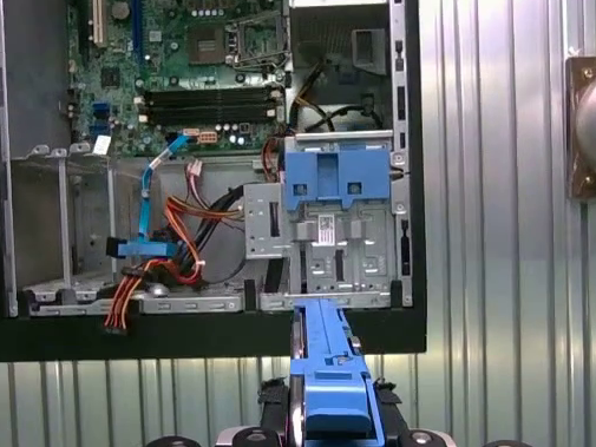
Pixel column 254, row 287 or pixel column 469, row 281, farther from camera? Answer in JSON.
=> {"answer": "pixel column 469, row 281"}
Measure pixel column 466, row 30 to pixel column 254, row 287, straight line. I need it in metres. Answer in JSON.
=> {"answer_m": 0.39}
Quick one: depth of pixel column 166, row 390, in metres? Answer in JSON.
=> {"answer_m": 0.54}
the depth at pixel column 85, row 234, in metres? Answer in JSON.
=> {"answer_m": 0.54}
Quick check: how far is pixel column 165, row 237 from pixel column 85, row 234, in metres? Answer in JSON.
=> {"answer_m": 0.11}
